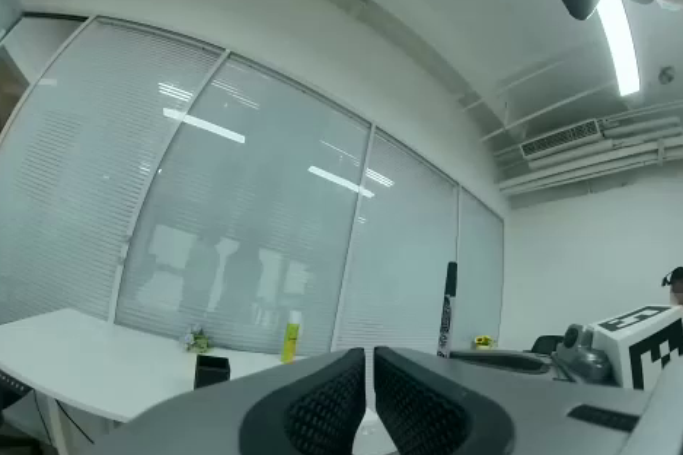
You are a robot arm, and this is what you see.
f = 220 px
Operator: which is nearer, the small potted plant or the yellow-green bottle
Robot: The small potted plant.
